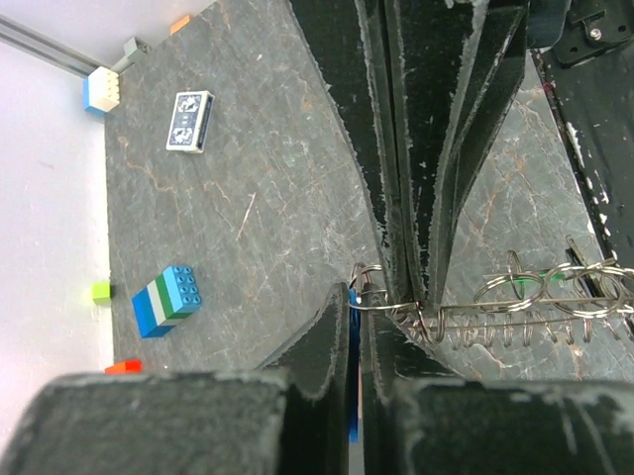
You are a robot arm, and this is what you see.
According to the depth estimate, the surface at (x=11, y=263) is 67.3 cm from the camera.
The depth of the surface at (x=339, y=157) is 51.5 cm.
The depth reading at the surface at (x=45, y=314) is 68.6 cm.
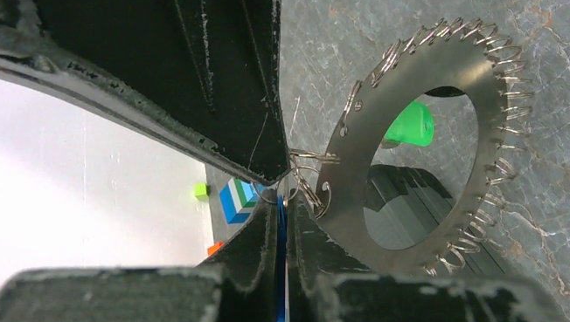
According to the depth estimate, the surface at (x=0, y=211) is 61.4 cm from the camera.
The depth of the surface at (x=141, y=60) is 8.4 cm.
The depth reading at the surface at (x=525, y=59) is 33.9 cm.
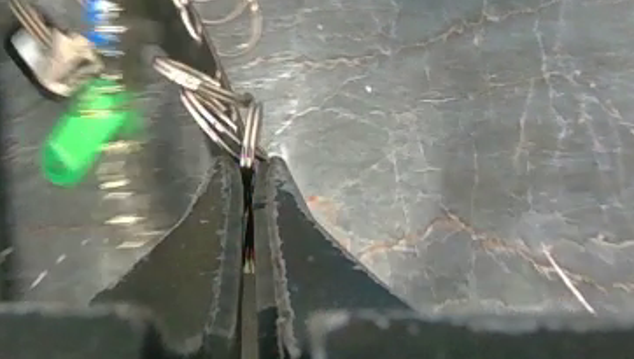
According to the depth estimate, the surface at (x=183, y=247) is 9.7 cm from the camera.
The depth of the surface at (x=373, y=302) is 8.2 cm.
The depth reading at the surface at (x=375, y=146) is 26.0 cm.
